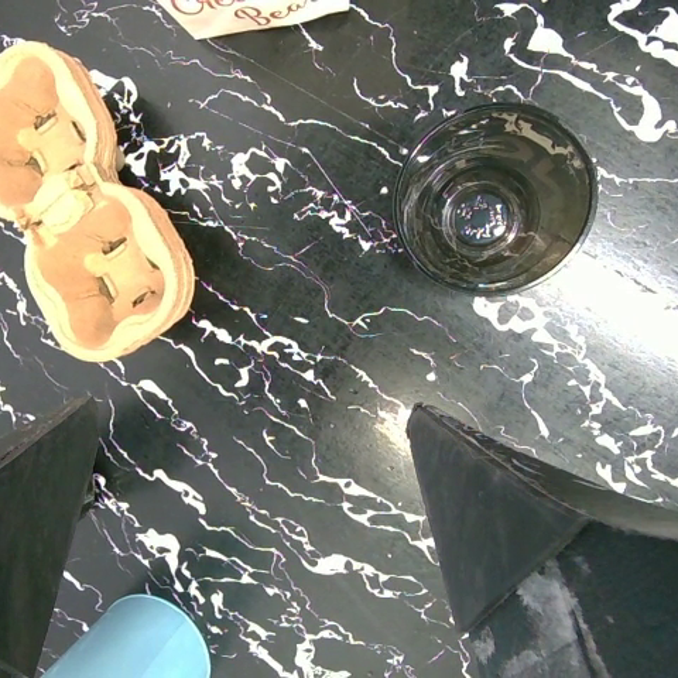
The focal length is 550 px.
**Moving left or right — which one takes the gripper toward the paper bag @ (221,21)?
A: left
B: right**
A

**Which way along the image's horizontal axis does the paper bag @ (221,21) need to go to meet the brown cardboard cup carrier @ (108,262)? Pick left or right.
A: left
B: right**
A

**Using the paper bag @ (221,21) as the anchor, which vertical direction in the image is the brown cardboard cup carrier @ (108,262)? Pick up or down.
A: up
B: down**
B

